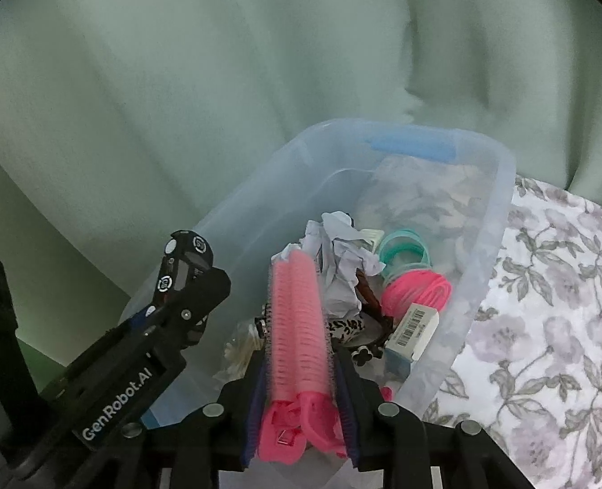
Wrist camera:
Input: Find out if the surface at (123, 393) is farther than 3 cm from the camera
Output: yes
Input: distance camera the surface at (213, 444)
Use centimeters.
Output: 5.8 cm
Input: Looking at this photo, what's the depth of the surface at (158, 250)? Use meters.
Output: 0.243 m
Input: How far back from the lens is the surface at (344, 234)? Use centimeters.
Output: 22.9 cm
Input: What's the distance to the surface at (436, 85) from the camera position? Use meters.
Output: 0.338 m
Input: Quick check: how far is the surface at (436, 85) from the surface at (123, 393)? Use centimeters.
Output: 48.1 cm
